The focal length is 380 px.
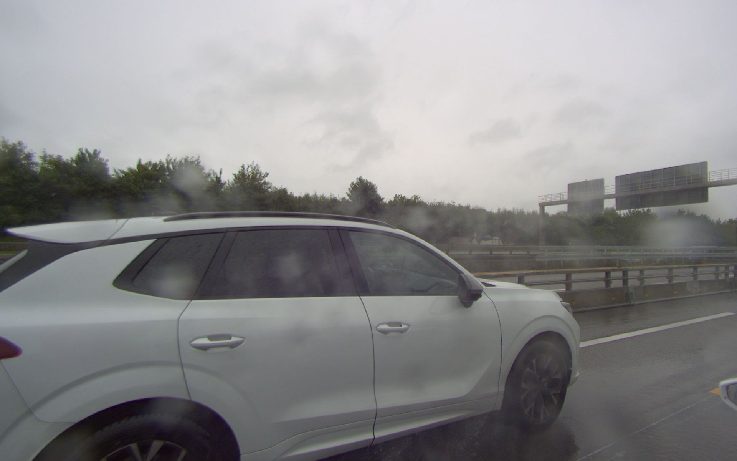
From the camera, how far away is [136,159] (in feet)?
111

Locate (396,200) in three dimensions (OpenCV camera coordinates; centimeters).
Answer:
(308, -382, 4581)

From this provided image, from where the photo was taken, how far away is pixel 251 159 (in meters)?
39.0

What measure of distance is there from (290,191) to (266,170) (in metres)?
6.66

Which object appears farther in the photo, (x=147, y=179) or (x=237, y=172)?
(x=237, y=172)

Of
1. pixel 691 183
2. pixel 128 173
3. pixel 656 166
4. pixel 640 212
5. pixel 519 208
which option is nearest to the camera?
pixel 128 173

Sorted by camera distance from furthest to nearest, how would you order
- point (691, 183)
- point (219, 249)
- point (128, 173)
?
1. point (691, 183)
2. point (128, 173)
3. point (219, 249)

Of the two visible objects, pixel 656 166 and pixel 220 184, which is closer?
pixel 220 184

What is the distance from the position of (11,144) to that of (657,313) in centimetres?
4098

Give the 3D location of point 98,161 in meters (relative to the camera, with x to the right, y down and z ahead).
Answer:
(-22.95, -5.82, 31.81)

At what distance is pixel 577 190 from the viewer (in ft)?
173

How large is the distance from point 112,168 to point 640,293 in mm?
38576

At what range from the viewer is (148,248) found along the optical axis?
182 cm

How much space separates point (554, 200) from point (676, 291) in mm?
47795

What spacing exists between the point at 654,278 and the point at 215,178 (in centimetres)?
3478

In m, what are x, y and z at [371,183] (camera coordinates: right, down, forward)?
(-0.01, -5.62, 44.77)

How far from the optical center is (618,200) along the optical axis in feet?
157

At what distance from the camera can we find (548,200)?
55008 mm

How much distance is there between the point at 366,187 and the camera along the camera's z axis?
146 ft

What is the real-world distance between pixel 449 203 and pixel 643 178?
75.6ft

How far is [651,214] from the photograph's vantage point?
73.6 metres

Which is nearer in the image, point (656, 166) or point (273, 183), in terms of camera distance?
point (273, 183)

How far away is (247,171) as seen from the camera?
3825 centimetres
